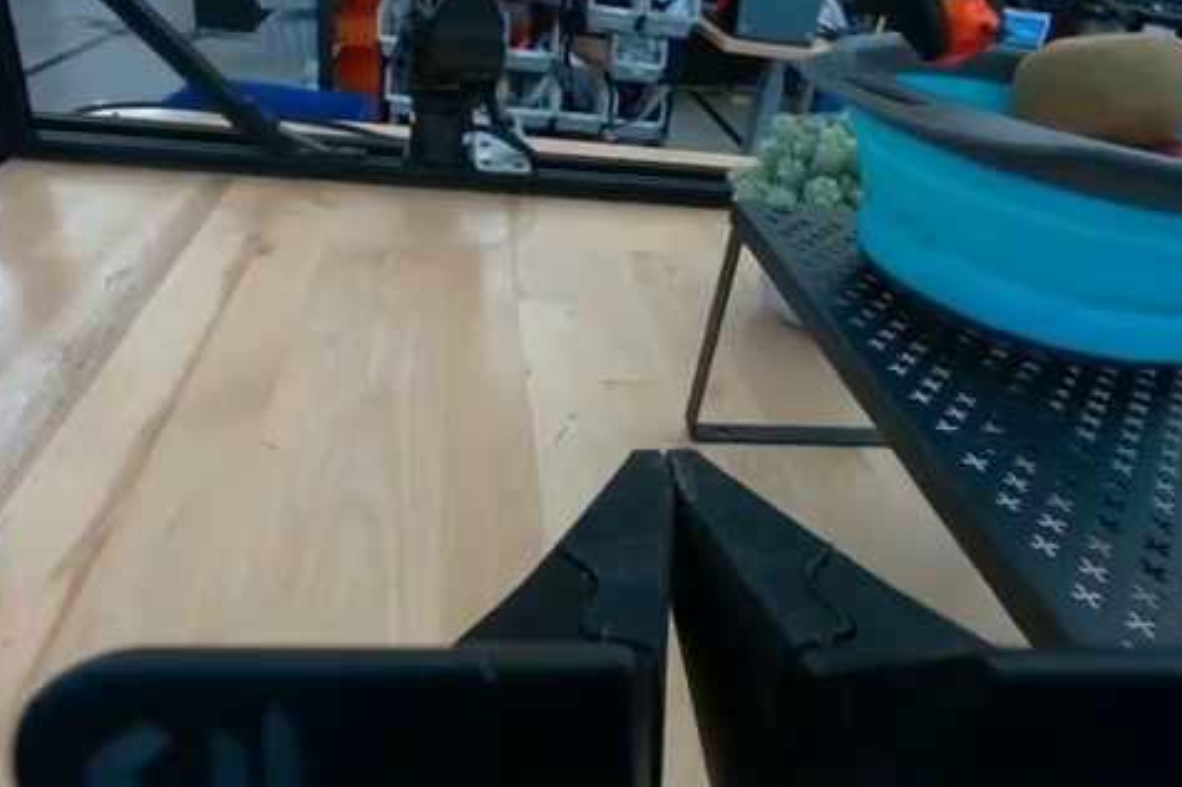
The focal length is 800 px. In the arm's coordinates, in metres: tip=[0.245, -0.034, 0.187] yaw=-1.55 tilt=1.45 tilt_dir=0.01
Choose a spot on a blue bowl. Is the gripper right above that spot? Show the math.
Blue bowl: pixel (1116, 251)
Where the gripper would land: below the image
Error right in the image ≈ 0.149 m
Error up in the image ≈ 0.133 m
Image right, in the arm's axes = (cos(yaw), sin(yaw)) = (cos(-1.55), sin(-1.55)) = (0.021, -1.000)
Image up, in the arm's axes = (-sin(yaw), cos(yaw)) = (1.000, 0.021)
Move = error right × image right + error up × image up = 0.149 × (0.021, -1.000) + 0.133 × (1.000, 0.021) = (0.136, -0.146) m
Goal = tip + move = (0.245, -0.034) + (0.136, -0.146) = (0.381, -0.180) m
Length of the move = √(0.136² + (-0.146)²) = 0.200 m
Lined up (within 0.02 m)? 0.200 ≥ 0.02, so no
